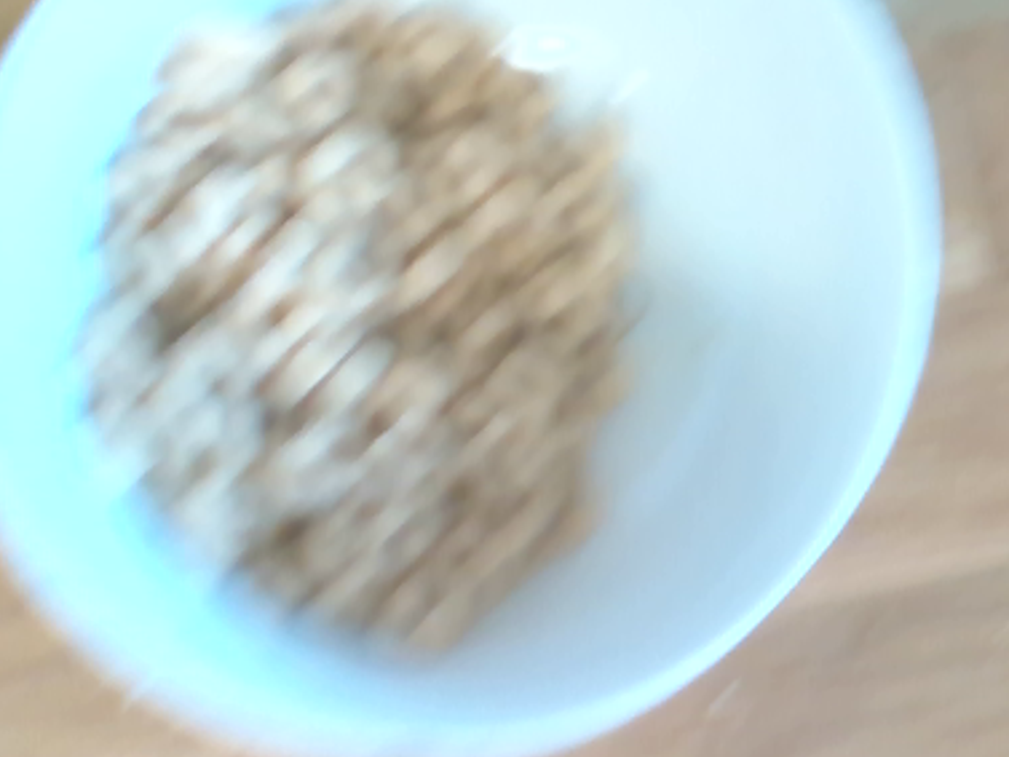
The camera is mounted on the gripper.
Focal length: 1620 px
Depth of the cereal @ <357, 346> from the viewer?
approximately 26.8 centimetres
What's the cereal @ <357, 346>'s width?
approximately 9.0 centimetres
